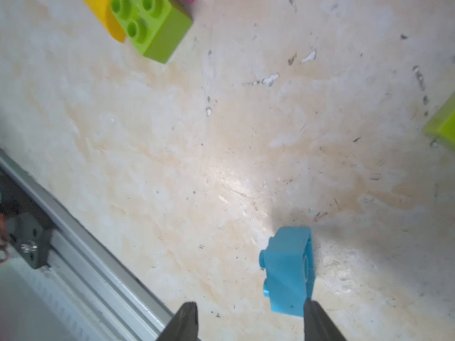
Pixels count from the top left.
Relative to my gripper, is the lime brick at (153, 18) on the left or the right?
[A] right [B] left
B
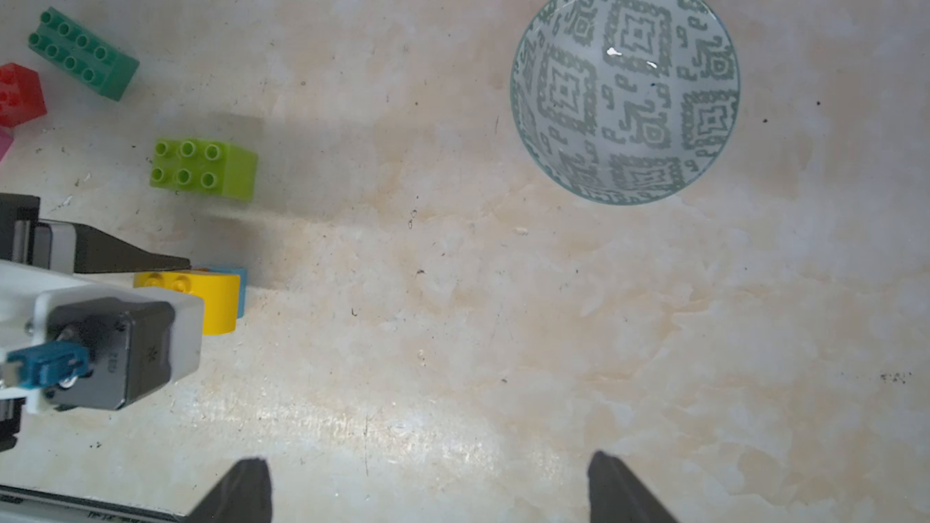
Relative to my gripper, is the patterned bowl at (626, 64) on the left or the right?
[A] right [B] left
A
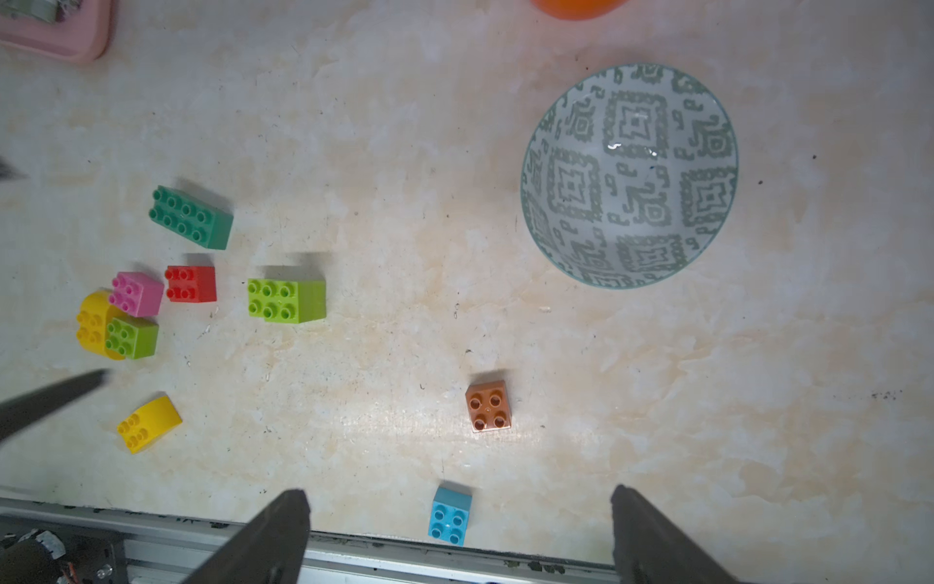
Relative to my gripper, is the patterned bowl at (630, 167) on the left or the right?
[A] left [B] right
B
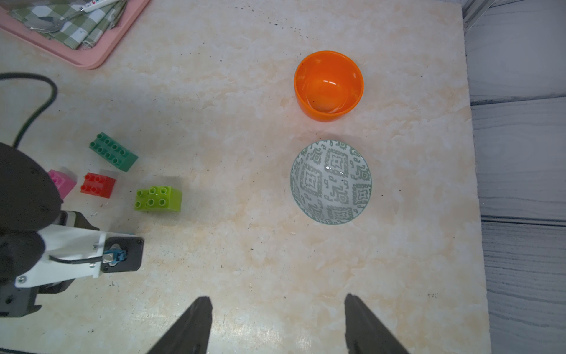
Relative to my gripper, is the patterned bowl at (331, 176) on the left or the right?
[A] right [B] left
A
